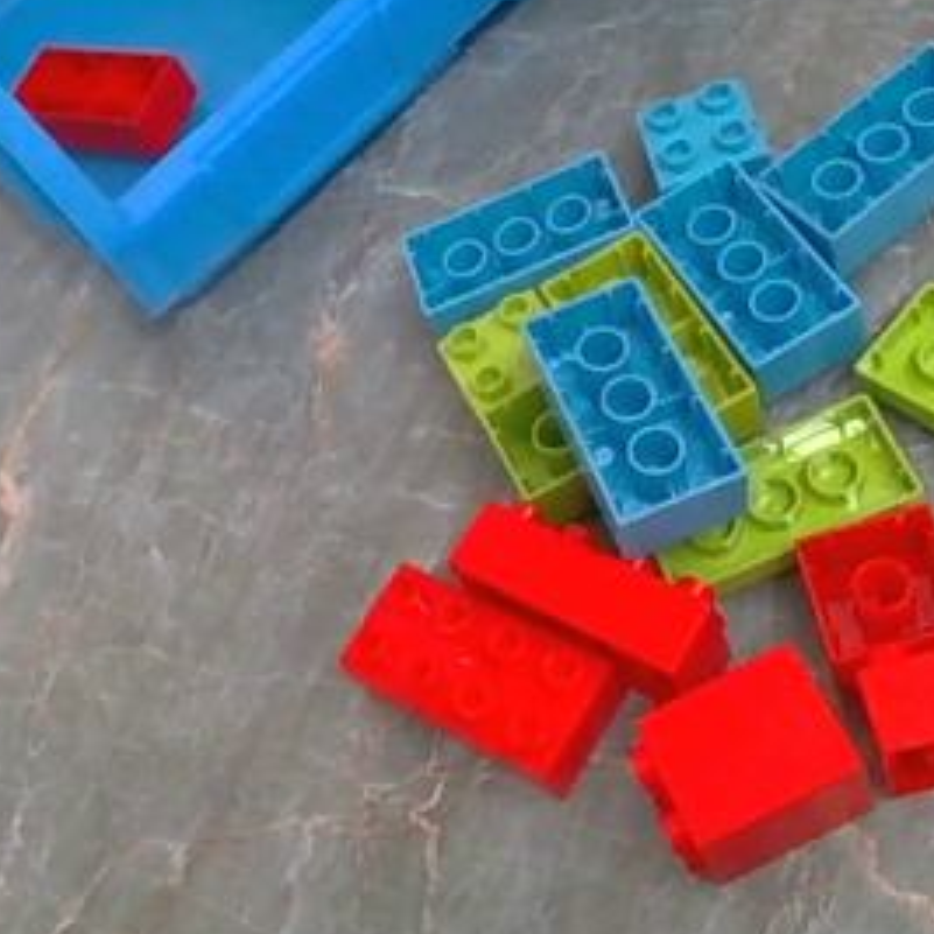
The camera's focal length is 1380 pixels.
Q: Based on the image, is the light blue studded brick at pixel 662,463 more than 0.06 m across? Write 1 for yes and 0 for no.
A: 0
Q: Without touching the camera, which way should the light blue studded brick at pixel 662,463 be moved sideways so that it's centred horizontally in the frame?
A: Left
